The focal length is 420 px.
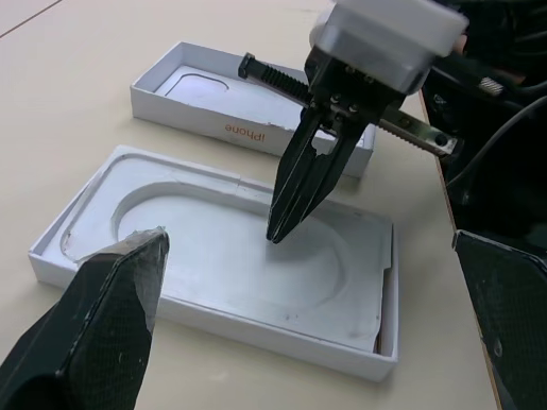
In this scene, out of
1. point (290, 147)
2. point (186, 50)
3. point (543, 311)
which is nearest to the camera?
point (543, 311)

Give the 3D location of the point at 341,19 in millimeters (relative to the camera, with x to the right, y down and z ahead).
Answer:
(27, -75, 171)

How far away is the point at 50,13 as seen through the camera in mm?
442

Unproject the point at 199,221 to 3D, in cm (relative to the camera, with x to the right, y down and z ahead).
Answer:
(-4.5, 1.0, 25.1)

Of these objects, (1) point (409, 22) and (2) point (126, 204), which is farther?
(2) point (126, 204)

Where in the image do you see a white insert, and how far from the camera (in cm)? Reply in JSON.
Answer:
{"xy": [233, 250], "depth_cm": 23.7}

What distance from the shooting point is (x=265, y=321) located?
201mm

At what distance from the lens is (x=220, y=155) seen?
1.021ft

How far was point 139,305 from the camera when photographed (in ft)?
0.261

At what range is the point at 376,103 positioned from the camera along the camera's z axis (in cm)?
21.2

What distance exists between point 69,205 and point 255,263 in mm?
106

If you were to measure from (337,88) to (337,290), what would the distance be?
105mm

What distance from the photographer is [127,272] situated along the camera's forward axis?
75 millimetres

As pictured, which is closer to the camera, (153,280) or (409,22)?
(153,280)

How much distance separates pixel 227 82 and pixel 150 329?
344 millimetres

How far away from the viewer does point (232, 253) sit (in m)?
0.236

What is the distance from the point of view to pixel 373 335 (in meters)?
0.203

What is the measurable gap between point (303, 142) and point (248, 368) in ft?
0.390
